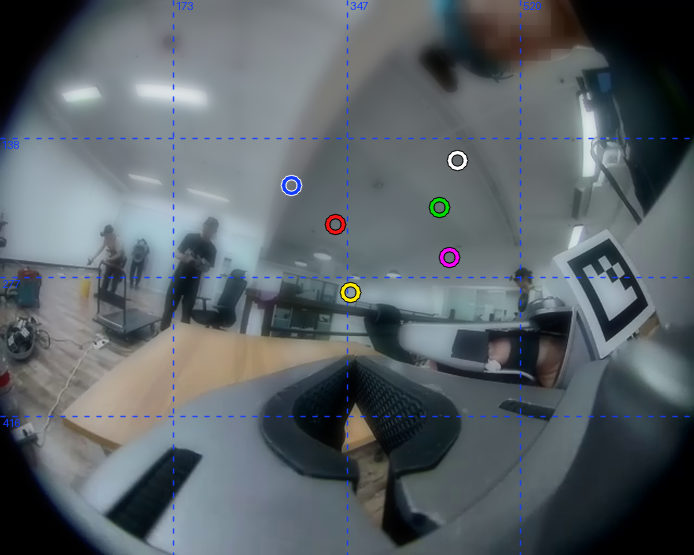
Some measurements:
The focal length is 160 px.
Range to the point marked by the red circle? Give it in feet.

15.4 feet

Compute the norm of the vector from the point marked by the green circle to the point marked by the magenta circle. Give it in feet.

7.4 feet

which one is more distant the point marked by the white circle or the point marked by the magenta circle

the point marked by the magenta circle

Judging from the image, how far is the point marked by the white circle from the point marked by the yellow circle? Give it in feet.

17.6 feet

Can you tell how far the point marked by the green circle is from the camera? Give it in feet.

10.6 feet

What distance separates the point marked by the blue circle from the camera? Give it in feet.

5.7 feet

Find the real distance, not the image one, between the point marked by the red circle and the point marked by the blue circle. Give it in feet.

9.9 feet

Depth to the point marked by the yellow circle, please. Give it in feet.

21.2 feet

